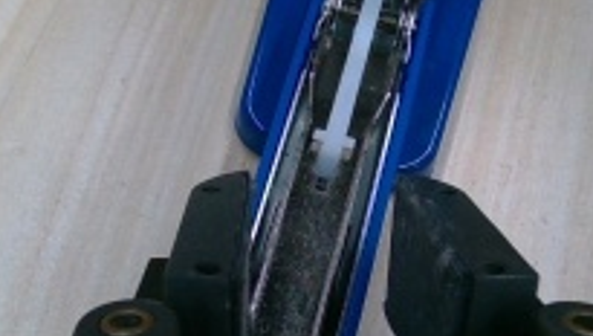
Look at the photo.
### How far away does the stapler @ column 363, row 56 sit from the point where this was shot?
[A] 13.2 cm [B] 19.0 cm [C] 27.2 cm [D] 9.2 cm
A

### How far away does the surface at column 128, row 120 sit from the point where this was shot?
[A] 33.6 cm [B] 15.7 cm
B

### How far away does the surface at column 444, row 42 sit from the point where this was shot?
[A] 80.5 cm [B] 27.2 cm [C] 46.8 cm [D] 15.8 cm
D

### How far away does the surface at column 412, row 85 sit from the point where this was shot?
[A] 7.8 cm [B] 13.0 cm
B

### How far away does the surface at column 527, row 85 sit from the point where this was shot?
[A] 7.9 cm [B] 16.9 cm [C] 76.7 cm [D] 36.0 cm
B

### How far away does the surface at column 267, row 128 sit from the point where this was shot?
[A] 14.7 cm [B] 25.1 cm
A

